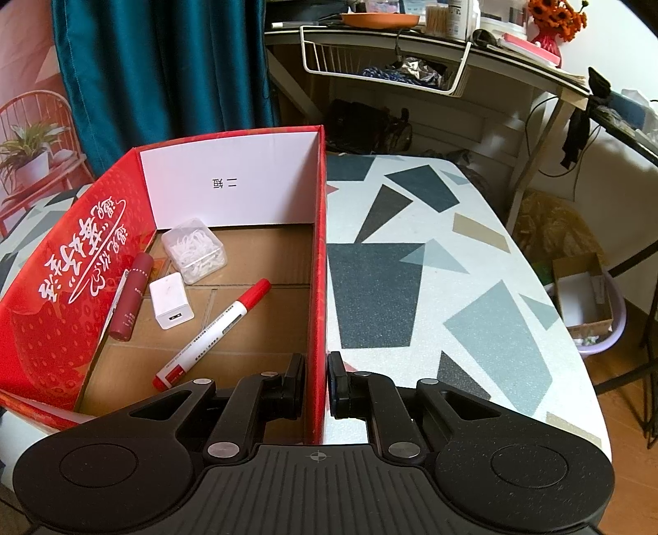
1. Compute the depth of the marker near (214, 333) in camera coordinates.
In this image, the depth of the marker near (214, 333) is roughly 0.248 m.
2. What distance separates the red box near (61, 287) from the camera?
The camera sees the red box near (61, 287) at a depth of 0.188 m.
3. what depth is pixel (241, 187) at
Measured from the camera, pixel (241, 187) is 0.319 m away.
4. Tell me if pixel (294, 190) is farther away than pixel (397, 198). Reply YES or NO.
NO.
5. What's farther from the viewpoint: pixel (232, 224) or pixel (556, 156)?
Between pixel (232, 224) and pixel (556, 156), the one lying at greater depth is pixel (556, 156).
6. depth check: pixel (254, 27) vs pixel (202, 342), which is farther
In terms of distance to the camera, between pixel (254, 27) and pixel (202, 342) the larger belongs to pixel (254, 27).
7. Between the marker near (214, 333) and pixel (241, 187), what's the distance?
The marker near (214, 333) and pixel (241, 187) sit about 0.166 m from each other.
